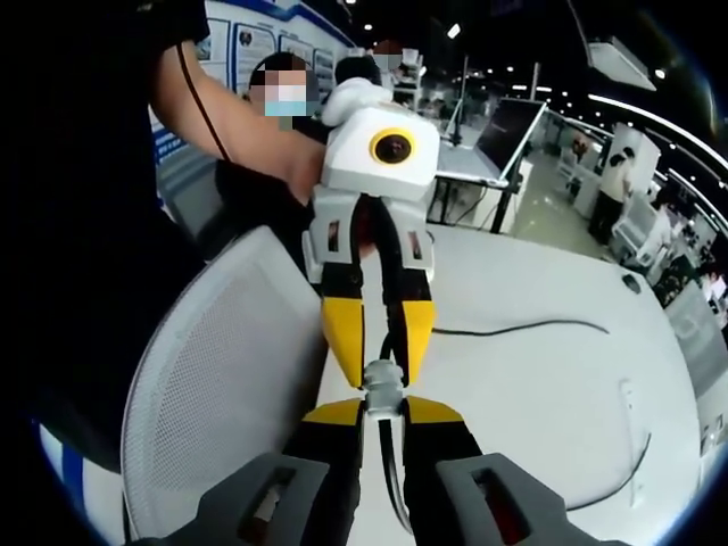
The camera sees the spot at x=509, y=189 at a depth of 579 millimetres.
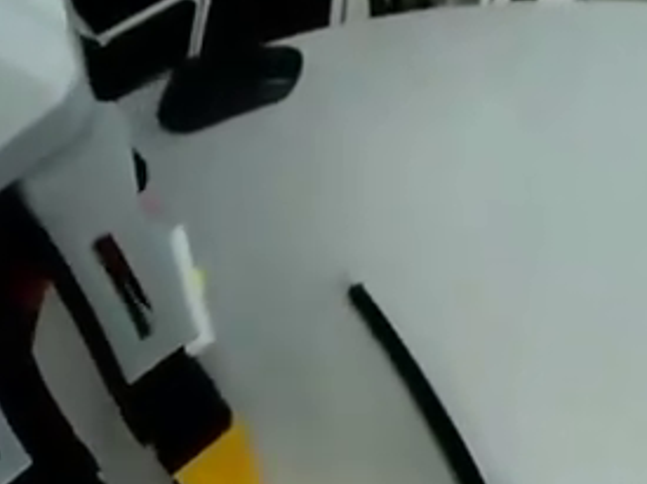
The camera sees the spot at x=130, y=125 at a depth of 357 millimetres.
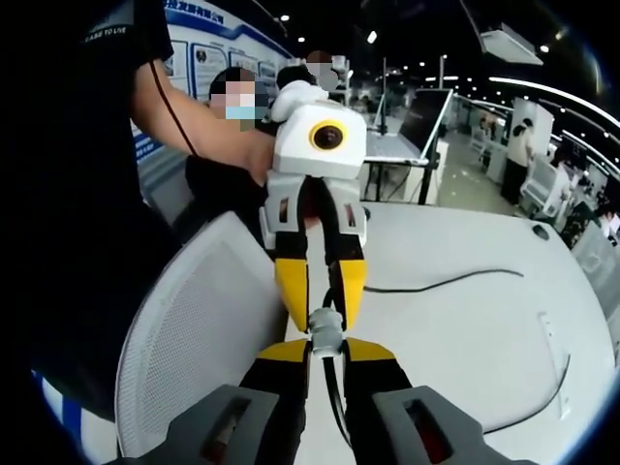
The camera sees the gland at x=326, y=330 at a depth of 111 millimetres.
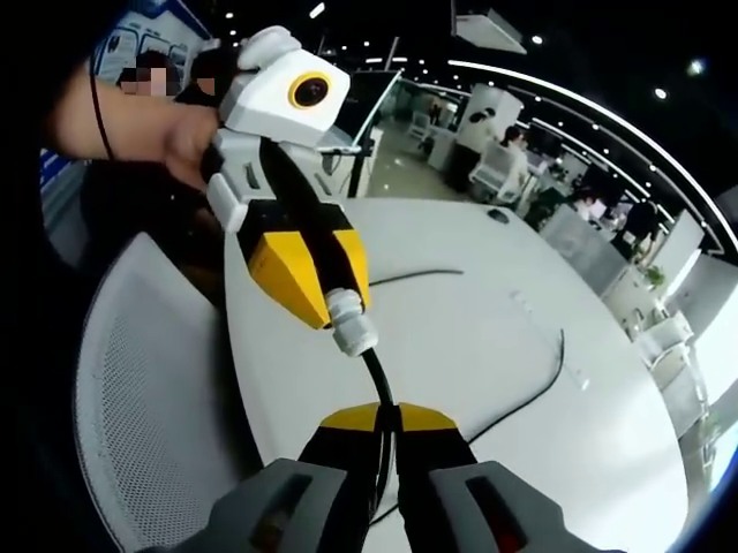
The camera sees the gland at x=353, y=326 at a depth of 109 millimetres.
